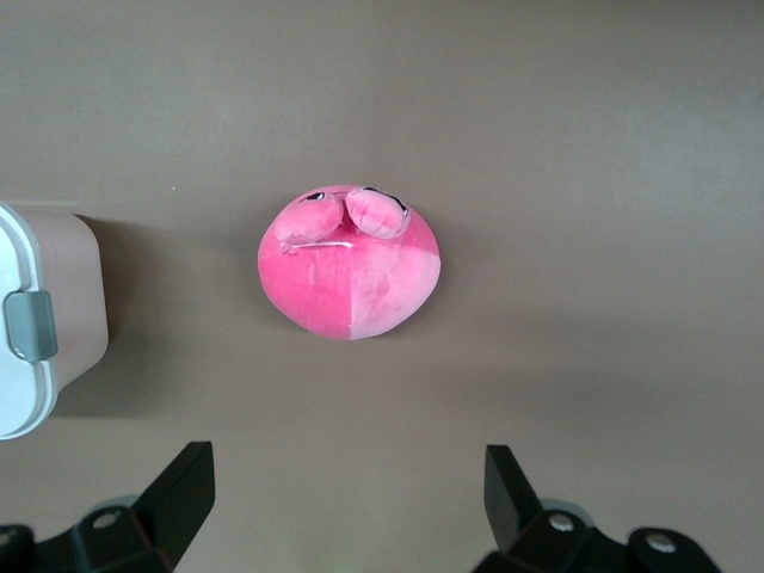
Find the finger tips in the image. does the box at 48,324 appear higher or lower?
higher

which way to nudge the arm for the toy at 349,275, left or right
left

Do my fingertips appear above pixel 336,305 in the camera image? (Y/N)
N

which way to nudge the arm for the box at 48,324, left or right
left

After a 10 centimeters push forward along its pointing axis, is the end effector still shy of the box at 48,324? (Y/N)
Y

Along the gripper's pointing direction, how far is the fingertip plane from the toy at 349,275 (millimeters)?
about 248 millimeters

